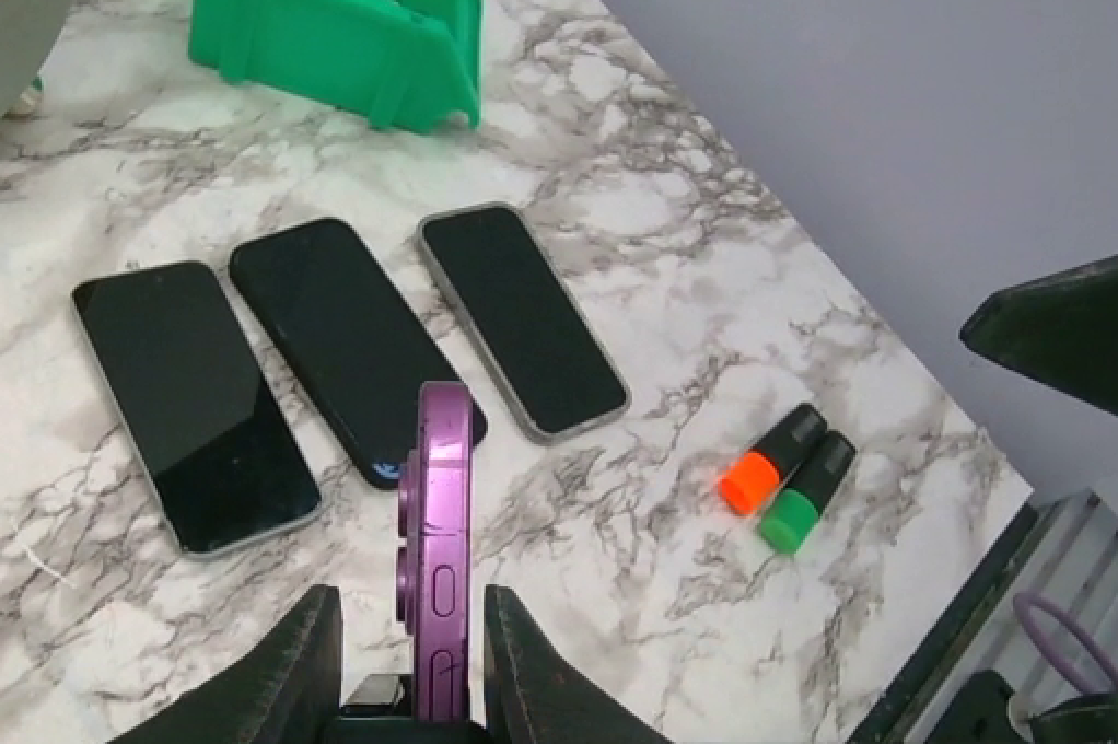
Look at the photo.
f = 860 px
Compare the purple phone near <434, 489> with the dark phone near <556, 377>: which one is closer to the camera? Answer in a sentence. Between the dark phone near <556, 377> and the purple phone near <434, 489>, the nearer to the camera turns out to be the purple phone.
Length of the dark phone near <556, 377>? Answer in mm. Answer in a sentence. The true length of the dark phone near <556, 377>, not its pixel size, is 149 mm.
